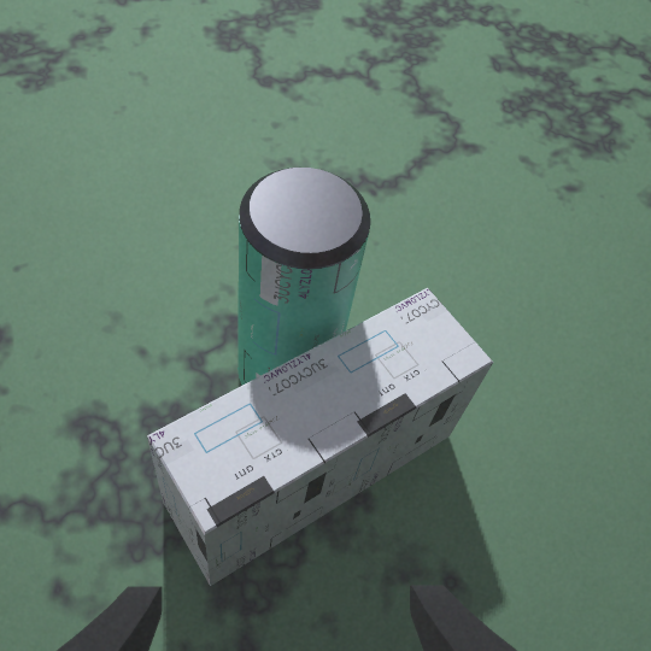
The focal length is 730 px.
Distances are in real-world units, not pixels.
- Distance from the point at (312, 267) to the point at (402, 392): 2.8 in
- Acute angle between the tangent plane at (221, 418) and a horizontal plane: 0°
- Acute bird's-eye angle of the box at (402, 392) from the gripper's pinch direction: 33°
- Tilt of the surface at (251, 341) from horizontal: 90°
